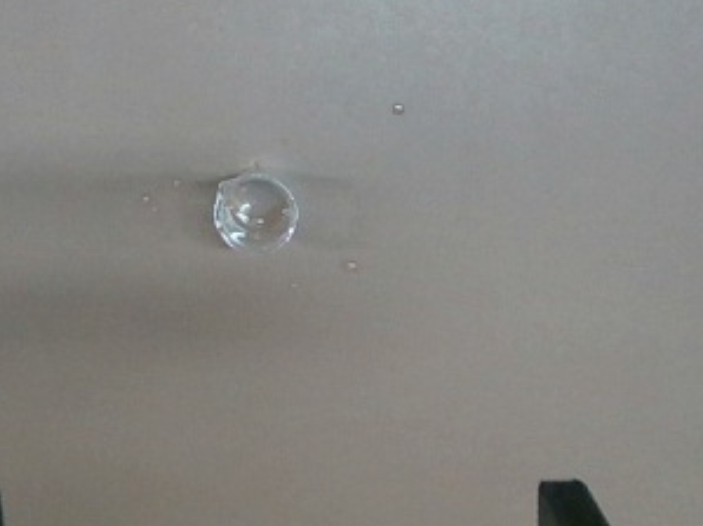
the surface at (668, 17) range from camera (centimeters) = 61.2
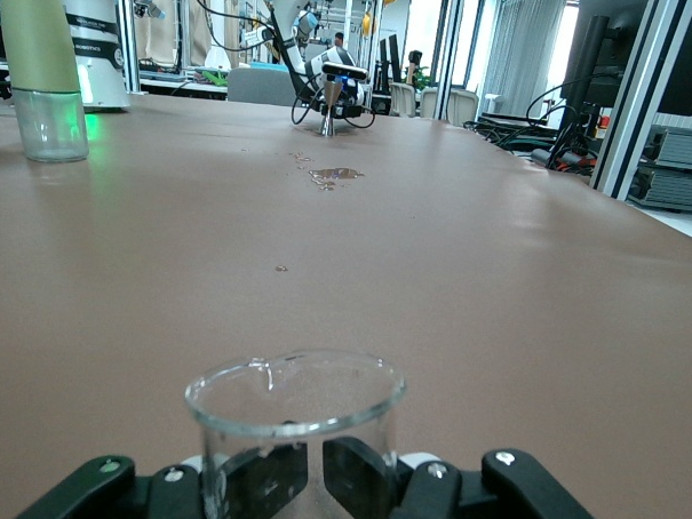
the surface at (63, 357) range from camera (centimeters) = 21.4
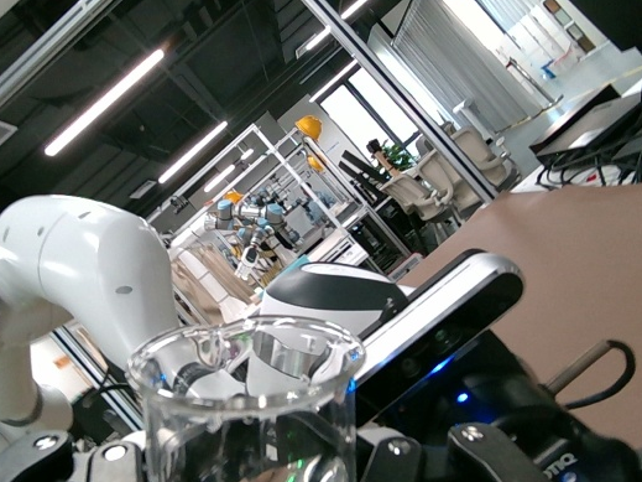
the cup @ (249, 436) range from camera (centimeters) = 9.5
